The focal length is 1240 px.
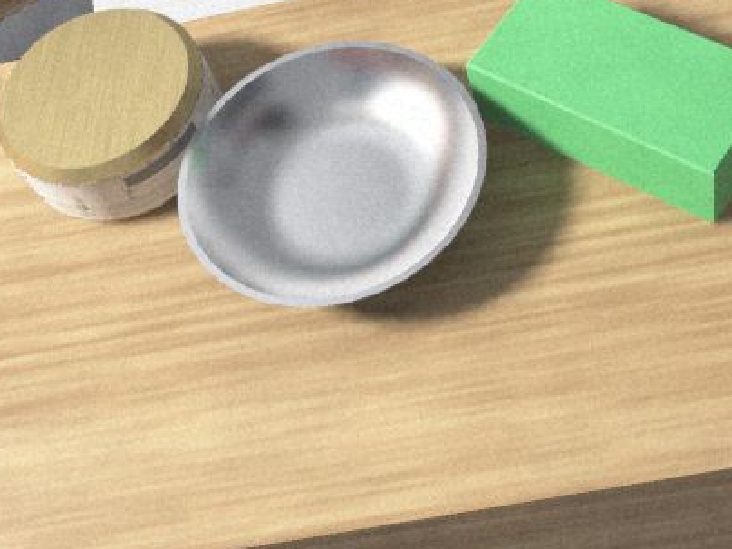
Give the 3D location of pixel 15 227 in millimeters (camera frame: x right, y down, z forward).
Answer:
(-141, -19, 507)

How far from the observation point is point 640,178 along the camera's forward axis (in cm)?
43.9

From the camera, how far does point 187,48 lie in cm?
48.7

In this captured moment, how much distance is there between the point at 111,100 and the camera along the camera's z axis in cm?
48.1

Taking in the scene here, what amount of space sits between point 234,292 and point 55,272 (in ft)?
0.250

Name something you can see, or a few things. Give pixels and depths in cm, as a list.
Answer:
- bowl (332, 173): 47.9 cm
- can (105, 113): 47.9 cm
- block (629, 95): 43.0 cm

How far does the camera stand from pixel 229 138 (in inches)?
19.04

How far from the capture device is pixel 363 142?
19.00 inches

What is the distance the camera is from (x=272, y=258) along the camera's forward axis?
18.26 inches

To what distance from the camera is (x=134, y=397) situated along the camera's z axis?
455 millimetres

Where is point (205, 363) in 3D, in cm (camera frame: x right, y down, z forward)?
(-5.8, 3.2, 45.5)

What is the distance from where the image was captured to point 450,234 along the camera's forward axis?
1.406ft
